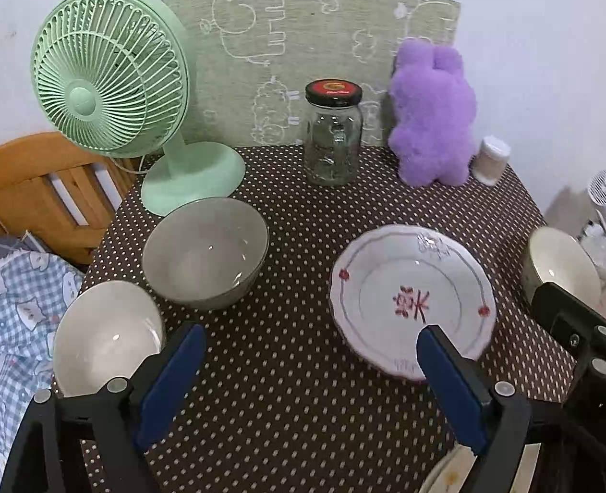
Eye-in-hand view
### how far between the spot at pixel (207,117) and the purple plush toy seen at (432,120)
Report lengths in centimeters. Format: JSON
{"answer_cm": 35.7}

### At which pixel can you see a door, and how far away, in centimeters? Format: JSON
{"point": null, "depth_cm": null}

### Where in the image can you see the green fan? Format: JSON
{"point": [115, 77]}

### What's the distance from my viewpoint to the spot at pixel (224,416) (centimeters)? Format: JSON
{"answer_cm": 22.6}

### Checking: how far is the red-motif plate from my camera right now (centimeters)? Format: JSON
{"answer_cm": 29.2}

